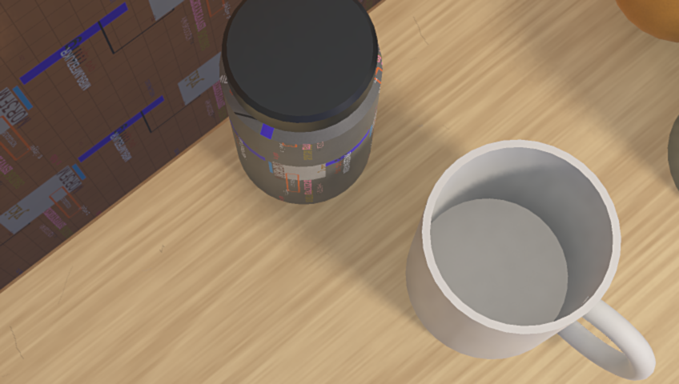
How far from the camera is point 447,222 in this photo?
50.5 cm

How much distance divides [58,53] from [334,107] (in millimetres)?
364

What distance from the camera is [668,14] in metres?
0.490

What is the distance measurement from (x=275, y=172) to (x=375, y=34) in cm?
8.2

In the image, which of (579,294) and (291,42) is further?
(579,294)

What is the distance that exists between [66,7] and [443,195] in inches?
12.53

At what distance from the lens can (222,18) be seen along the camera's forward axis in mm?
845

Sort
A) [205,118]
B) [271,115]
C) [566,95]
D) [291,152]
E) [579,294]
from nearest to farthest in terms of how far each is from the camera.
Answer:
[271,115]
[291,152]
[579,294]
[566,95]
[205,118]

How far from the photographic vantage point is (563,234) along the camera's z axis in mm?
492

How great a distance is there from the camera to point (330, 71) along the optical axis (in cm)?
40.2

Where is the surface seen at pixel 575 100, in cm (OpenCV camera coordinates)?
(11.1, -4.3, 52.5)

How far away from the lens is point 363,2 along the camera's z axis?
104.3 cm

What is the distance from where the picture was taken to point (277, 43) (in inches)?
15.93

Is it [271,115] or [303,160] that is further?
[303,160]

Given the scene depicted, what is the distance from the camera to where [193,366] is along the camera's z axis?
49.0 cm

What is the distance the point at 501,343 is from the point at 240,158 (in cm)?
14.1

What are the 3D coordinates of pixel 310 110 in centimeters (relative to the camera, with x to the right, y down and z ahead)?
(-1.0, -2.9, 39.8)
